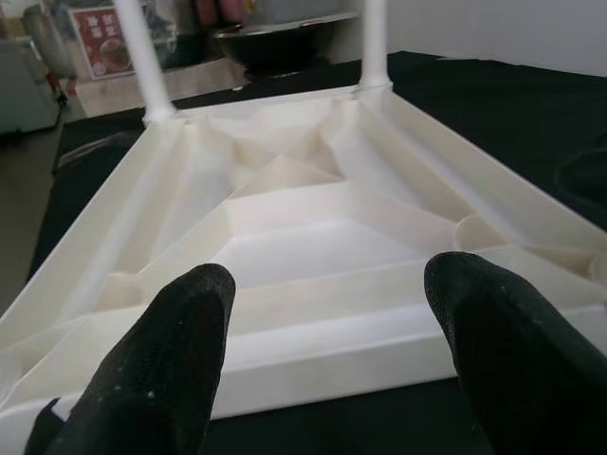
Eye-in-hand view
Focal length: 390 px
Input: distance from camera to the dark bowl at (274,38)?
1: 93.9 cm
2: 131.5 cm
3: 67.0 cm
Output: 1
Input: distance from camera to point (330,409)?
1: 11.9 cm
2: 18.4 cm
Output: 2
Input: distance from camera to point (157,23)?
1: 60.9 cm
2: 108.3 cm
Output: 2
Input: distance from camera to point (91,154)?
1: 55.5 cm
2: 92.5 cm
Output: 1
Input: distance from camera to point (473,289)?
1: 8.0 cm
2: 11.9 cm
3: 5.4 cm
Output: 1
Input: distance from camera to point (371,103)?
1: 78.9 cm
2: 50.3 cm
3: 123.9 cm
4: 32.0 cm
Output: 2
